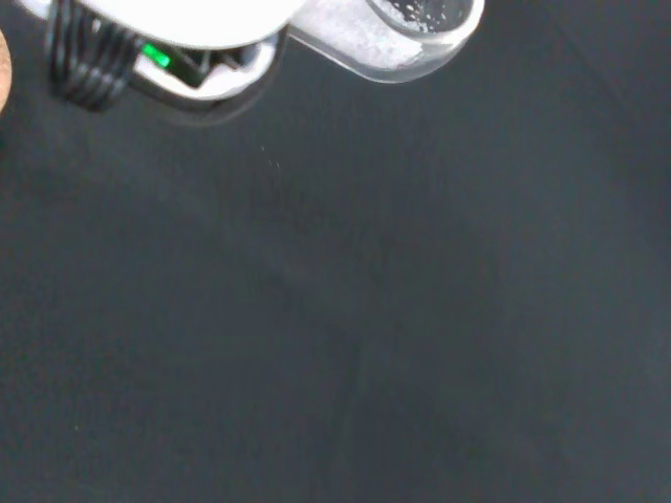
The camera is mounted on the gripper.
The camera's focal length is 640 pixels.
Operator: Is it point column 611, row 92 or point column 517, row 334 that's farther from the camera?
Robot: The more distant is point column 611, row 92.
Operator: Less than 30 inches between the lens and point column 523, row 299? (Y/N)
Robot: Y
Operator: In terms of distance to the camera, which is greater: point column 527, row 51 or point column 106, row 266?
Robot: Point column 527, row 51 lies farther out.
